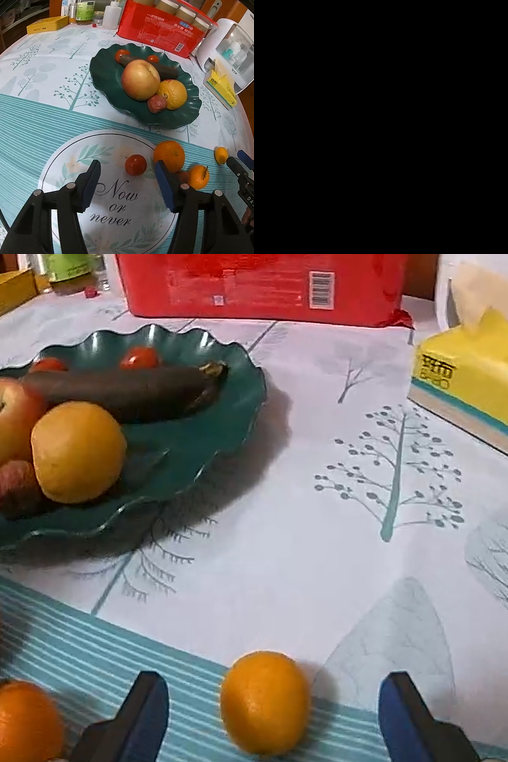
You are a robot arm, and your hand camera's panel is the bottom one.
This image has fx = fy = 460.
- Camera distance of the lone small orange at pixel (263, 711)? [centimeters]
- 14.0 centimeters
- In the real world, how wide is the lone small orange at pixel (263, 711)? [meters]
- 0.031 meters
